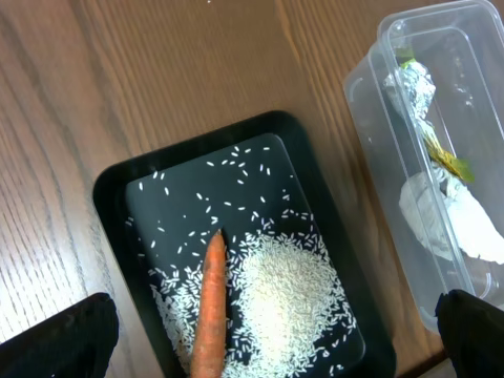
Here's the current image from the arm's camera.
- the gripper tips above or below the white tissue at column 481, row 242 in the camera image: below
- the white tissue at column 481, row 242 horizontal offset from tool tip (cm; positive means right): +21.0
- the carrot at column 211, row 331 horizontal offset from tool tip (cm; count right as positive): -5.3
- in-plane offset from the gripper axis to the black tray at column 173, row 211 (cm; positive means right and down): [-9.1, +8.2]
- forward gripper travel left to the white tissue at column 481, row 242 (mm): 215
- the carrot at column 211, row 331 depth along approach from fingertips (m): 0.134
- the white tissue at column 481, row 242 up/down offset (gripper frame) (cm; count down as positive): +12.7
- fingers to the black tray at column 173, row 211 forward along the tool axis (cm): 19.8
